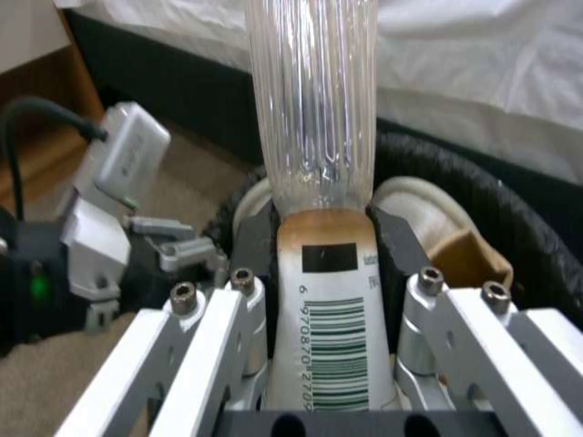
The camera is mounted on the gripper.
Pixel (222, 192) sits 86 centimeters from the camera.
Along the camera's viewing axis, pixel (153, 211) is 84 centimeters out.
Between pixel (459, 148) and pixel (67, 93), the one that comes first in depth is pixel (459, 148).
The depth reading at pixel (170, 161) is 99 centimeters.
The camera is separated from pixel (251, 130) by 58 centimeters.
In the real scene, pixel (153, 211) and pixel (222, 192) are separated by 20 centimeters, point to point.
